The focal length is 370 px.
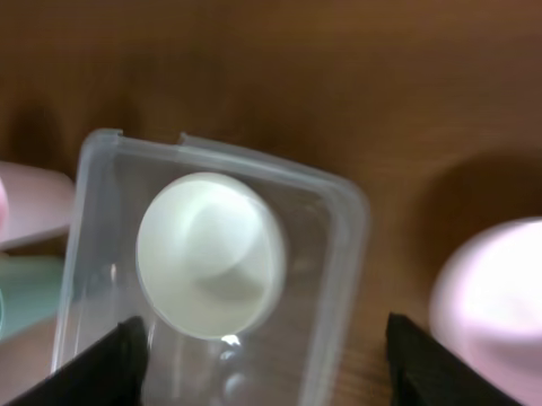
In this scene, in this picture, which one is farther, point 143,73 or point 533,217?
point 143,73

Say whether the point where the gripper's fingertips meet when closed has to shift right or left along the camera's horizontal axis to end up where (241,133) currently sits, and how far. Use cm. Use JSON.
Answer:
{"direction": "left", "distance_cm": 2.3}

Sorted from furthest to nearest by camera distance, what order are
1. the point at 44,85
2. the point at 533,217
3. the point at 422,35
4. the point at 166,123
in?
1. the point at 44,85
2. the point at 166,123
3. the point at 422,35
4. the point at 533,217

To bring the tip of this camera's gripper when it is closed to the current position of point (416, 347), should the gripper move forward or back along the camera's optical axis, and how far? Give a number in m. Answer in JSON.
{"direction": "back", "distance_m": 0.018}

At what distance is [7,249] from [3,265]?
119 mm

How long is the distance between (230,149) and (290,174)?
0.198 ft

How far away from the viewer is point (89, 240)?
1.262 feet

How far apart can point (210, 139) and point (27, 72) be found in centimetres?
26.4

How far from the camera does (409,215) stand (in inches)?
10.76

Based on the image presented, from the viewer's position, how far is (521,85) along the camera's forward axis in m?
0.25

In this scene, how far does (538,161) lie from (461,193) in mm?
49

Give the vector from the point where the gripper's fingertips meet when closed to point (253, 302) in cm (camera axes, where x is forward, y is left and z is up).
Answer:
(19.6, 1.1, -4.5)

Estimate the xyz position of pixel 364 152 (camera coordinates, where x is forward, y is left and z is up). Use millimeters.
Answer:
(284, -71, 39)

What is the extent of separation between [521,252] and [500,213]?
28mm

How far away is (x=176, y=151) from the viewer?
0.34 meters

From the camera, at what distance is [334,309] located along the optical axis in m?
0.29

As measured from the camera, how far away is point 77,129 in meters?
0.39

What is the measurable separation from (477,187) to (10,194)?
382 millimetres

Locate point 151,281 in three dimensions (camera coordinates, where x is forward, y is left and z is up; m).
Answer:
(0.288, 0.095, -0.062)

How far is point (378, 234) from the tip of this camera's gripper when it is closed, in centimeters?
20.5

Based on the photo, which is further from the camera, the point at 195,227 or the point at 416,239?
the point at 195,227

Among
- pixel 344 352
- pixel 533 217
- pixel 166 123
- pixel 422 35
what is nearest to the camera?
pixel 533 217

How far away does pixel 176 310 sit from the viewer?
0.29 m

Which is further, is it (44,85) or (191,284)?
(44,85)

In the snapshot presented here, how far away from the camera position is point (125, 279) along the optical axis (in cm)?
36.8

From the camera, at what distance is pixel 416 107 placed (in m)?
0.27

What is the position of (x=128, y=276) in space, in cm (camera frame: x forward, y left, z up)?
(36.7, 14.5, -7.5)
